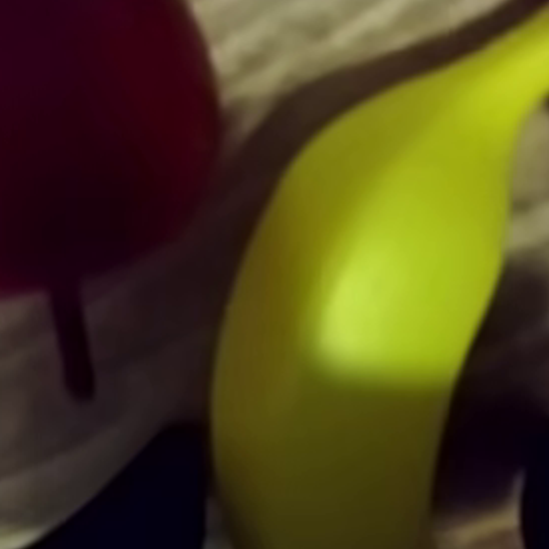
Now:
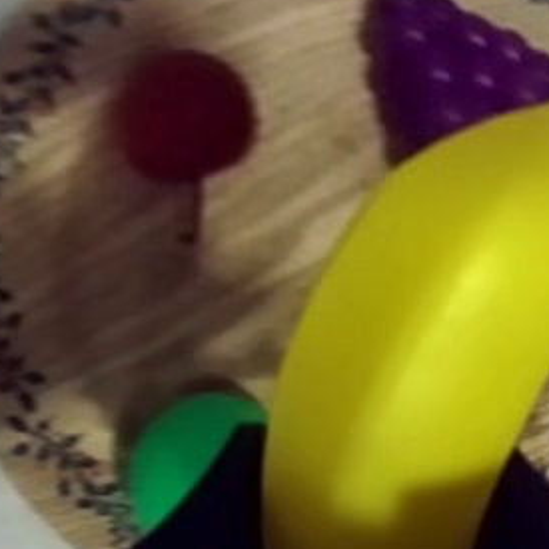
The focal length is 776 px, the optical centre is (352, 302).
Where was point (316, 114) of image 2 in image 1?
[388, 33]
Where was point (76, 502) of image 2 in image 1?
out of view
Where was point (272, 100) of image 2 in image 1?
[271, 1]
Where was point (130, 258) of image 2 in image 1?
out of view
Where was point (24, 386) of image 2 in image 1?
out of view
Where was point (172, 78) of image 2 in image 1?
out of view
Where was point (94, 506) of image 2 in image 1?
out of view
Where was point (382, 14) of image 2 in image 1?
out of view
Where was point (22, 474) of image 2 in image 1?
out of view
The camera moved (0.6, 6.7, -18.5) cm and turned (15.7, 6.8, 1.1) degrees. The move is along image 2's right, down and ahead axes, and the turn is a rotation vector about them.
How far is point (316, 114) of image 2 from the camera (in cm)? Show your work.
Same point in image 1: (388, 33)
Lens distortion: too large to triangulate
Depth by eye ≈ 30.6 cm
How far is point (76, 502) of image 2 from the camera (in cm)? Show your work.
Same point in image 1: out of view, so can't triangulate
Depth by eye ≈ 30.1 cm
